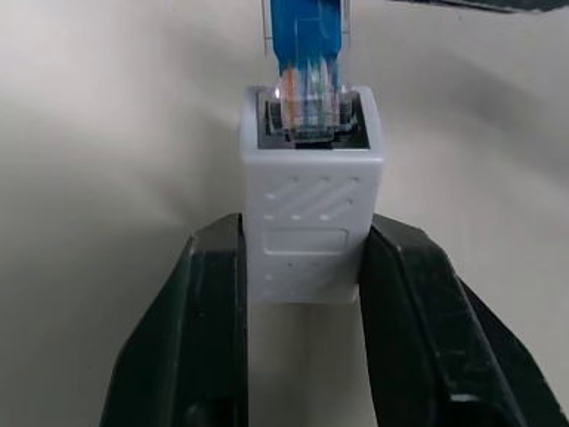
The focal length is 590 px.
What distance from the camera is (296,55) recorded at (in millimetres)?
79

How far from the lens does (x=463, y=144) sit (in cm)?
12.4

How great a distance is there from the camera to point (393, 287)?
0.08 meters

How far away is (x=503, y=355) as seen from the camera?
0.07m

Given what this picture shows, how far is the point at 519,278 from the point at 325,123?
0.176 feet

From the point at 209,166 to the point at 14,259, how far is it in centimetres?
3.9

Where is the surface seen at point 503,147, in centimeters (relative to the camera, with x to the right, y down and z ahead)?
(4.6, -1.4, 12.5)

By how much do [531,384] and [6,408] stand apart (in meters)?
0.07

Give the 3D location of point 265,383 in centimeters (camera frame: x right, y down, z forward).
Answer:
(-0.3, 2.8, 9.5)

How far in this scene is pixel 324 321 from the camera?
101 millimetres

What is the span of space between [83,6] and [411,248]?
0.313ft

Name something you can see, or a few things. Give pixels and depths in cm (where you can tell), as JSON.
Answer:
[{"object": "white coupler", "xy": [311, 194], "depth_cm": 8.3}, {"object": "blue cable", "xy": [300, 24]}]

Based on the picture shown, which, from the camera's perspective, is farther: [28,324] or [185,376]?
[28,324]

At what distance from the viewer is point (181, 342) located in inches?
2.58

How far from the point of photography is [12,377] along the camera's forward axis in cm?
8.9

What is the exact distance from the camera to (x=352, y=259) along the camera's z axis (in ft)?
0.30

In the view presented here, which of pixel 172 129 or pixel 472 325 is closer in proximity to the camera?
pixel 472 325

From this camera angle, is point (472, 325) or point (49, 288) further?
point (49, 288)
